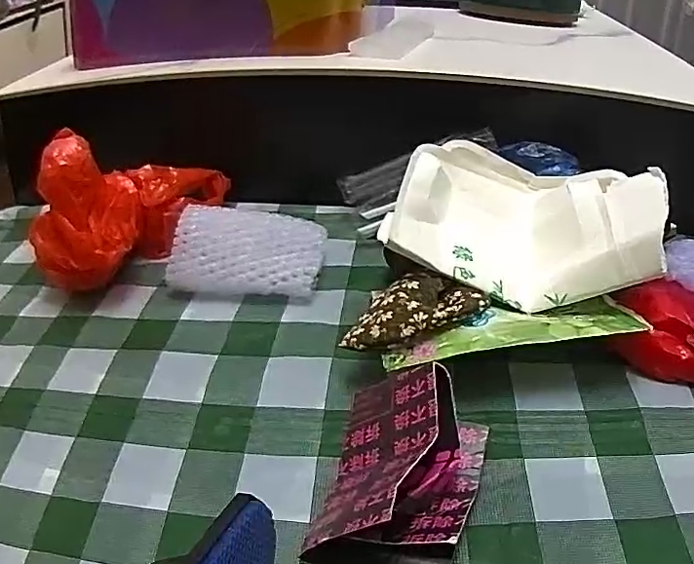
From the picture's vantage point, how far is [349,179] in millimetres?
391

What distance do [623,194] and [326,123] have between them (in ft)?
0.654

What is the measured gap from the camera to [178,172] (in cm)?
38.5

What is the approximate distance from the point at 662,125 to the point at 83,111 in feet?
1.350

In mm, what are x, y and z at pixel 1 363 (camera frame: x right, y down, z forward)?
(-197, 39, 294)

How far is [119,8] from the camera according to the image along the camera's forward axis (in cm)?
40.4

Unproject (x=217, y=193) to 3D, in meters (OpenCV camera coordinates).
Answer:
(-0.091, -0.061, 0.408)

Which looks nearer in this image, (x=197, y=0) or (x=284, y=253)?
(x=284, y=253)

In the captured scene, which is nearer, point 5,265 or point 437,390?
point 437,390

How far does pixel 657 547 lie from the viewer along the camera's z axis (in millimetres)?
182

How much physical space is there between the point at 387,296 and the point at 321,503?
98 millimetres

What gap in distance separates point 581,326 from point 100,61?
1.329 feet

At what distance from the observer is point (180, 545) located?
20.2cm

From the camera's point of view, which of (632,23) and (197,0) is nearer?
(197,0)

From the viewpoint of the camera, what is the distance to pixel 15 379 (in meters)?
0.282

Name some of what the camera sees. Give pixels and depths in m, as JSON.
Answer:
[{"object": "orange-red plastic bag", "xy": [92, 214], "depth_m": 0.316}, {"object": "small floral pouch", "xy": [418, 308], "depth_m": 0.260}, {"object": "red plastic bag", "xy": [686, 332], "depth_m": 0.248}, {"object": "green foil packet", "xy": [516, 332], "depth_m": 0.248}, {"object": "white fabric tote bag", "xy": [546, 224], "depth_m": 0.299}]

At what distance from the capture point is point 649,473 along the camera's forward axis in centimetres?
21.2

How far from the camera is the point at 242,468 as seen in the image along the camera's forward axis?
0.760ft
